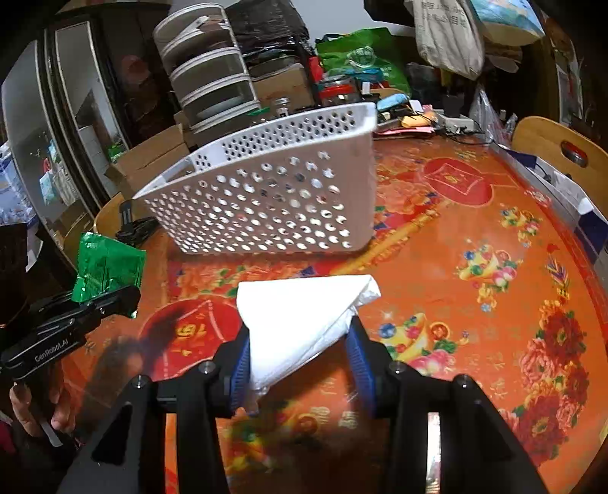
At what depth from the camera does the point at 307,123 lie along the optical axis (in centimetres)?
31.3

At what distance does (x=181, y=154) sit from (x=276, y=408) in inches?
25.64

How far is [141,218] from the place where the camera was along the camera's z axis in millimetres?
497

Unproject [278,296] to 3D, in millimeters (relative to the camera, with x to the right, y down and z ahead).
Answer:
(-11, 18, 117)

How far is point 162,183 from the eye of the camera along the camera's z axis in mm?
289

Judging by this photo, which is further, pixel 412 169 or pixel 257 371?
pixel 412 169

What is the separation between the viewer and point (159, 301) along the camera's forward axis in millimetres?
273

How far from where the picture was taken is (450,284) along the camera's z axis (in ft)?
0.573

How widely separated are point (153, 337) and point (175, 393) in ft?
0.701

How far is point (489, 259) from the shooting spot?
0.175 metres

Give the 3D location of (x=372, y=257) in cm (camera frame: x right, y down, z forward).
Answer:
(7.1, -0.4, 22.6)

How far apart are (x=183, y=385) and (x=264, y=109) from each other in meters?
0.549

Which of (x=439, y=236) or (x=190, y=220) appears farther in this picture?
(x=190, y=220)

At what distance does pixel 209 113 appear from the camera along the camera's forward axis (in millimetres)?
571

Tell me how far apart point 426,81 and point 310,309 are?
3.944 ft

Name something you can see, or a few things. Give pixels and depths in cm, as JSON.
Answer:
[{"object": "round table", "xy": [475, 236], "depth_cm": 20.2}, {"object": "basket", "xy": [266, 205], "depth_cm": 19.9}, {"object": "white soft packet", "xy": [300, 323], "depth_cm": 11.0}]

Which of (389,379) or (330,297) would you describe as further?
(330,297)

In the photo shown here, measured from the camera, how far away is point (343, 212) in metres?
0.190
